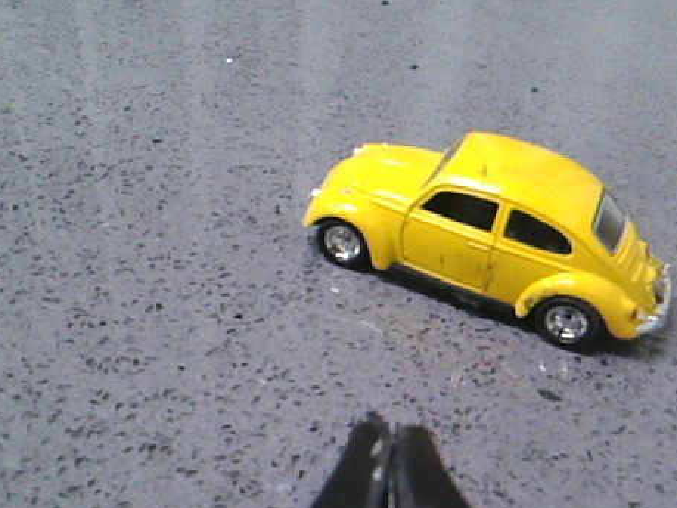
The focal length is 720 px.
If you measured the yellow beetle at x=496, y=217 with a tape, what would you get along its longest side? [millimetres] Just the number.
106

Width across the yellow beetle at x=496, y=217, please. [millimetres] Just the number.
47

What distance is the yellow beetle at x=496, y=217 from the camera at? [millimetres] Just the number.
195

